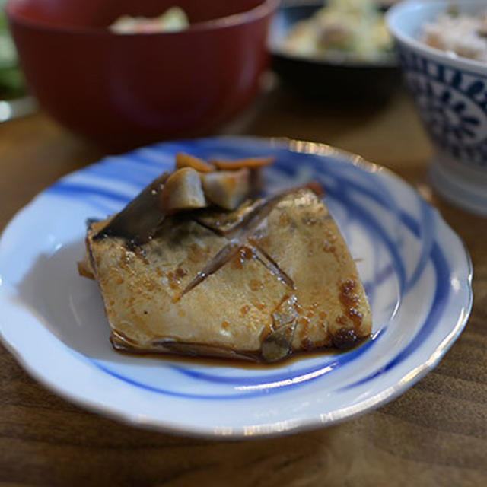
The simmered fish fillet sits 30 cm from the camera.
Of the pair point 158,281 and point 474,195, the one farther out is point 474,195.
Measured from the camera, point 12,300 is 29 cm away.
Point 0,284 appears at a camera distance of 30 cm.
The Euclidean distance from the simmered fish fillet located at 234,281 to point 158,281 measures 3 cm.
